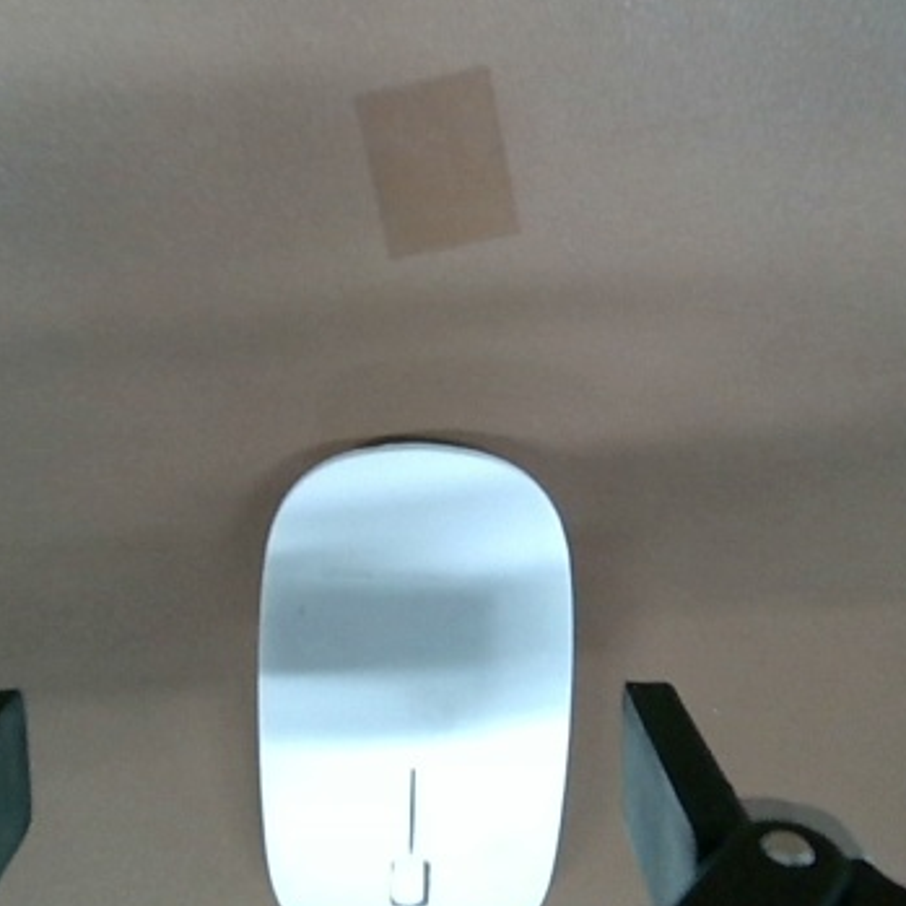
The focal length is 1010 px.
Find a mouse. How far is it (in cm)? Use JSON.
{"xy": [416, 613], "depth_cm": 18.5}
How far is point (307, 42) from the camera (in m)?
0.172
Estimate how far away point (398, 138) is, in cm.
17.7
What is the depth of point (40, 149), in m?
0.177
